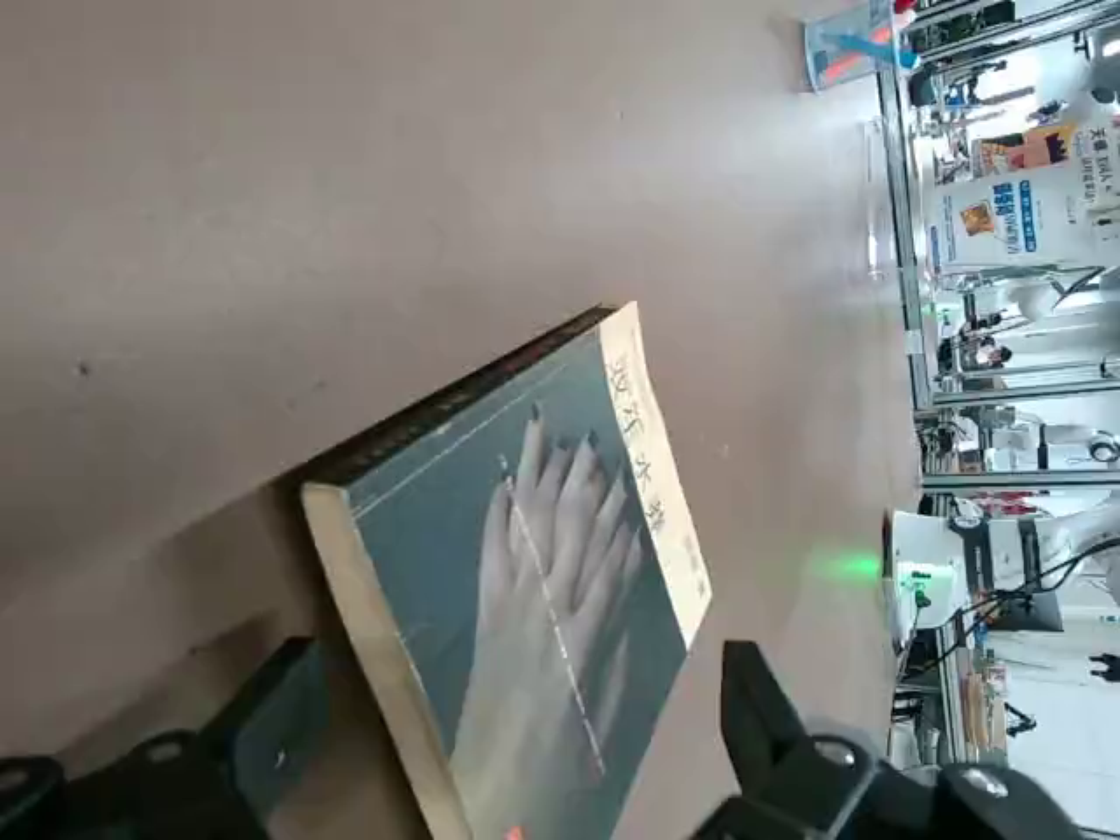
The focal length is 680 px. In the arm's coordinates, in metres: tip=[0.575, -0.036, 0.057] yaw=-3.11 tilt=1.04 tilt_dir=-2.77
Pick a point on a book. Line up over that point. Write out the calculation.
Book: pixel (541, 576)
Spot straight below the gripper: (443, 640)
Gap right in the image ≈ 0.051 m
Gap up in the image ≈ 0.014 m
Image right, in the arm's axes = (cos(yaw), sin(yaw)) = (cos(-3.11), sin(-3.11)) = (-1.000, -0.032)
Image up, in the arm's axes = (-sin(yaw), cos(yaw)) = (0.032, -1.000)
Move = gap right × image right + gap up × image up = 0.051 × (-1.000, -0.032) + 0.014 × (0.032, -1.000) = (-0.051, -0.016) m
Target = tip + move = (0.575, -0.036) + (-0.051, -0.016) = (0.524, -0.052) m
Length of the move = √((-0.051)² + (-0.016)²) = 0.053 m
Lined up to begin with (within 0.02 m)? 0.053 ≥ 0.02, so no
